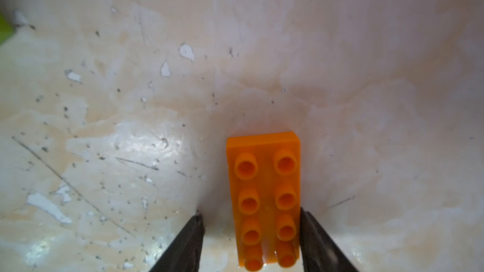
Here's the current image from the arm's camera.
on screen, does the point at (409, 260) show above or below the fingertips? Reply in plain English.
In the picture, the point at (409, 260) is below the fingertips.
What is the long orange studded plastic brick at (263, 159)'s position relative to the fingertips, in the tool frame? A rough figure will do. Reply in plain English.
0 centimetres right, 4 centimetres up and 0 centimetres back in the gripper frame.
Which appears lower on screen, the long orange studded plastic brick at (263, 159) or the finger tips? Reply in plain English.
The finger tips are lower in the photo.
